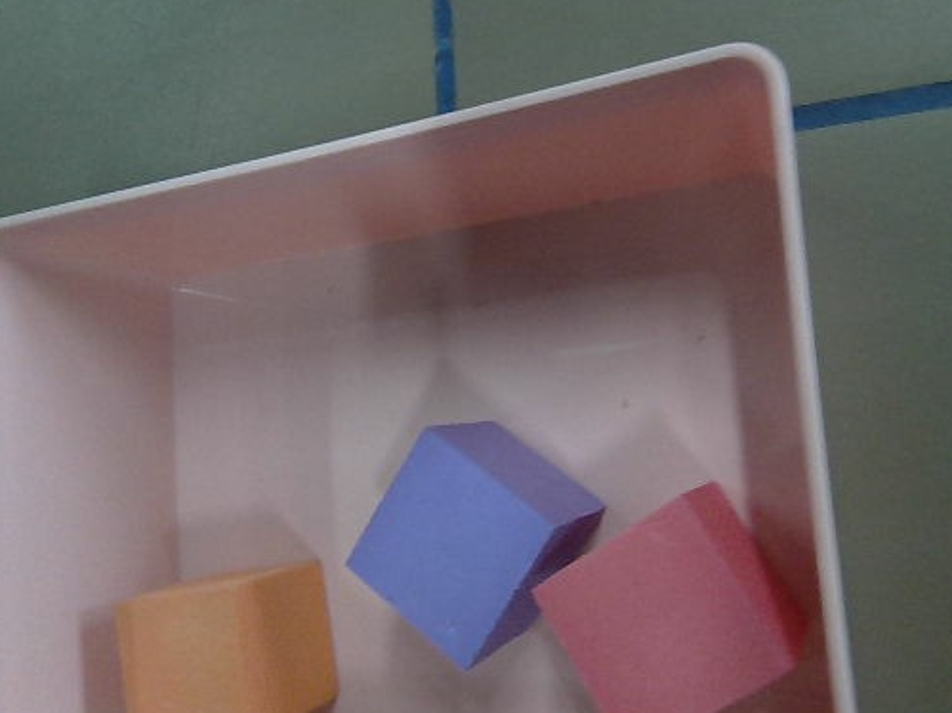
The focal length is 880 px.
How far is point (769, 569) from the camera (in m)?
0.321
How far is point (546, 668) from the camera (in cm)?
35.8
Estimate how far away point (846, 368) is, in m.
0.327
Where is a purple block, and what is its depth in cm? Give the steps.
Location: (477, 519)
Opposite edges: (408, 620), (533, 451)
Size in pixels = √((533 − 408)² + (620 − 451)²) = 210 px
Actual size ≈ 8.0 cm
Distance from the camera = focal length × actual size ÷ size in pixels = 880 × 8.0 ÷ 210 = 33.5 cm
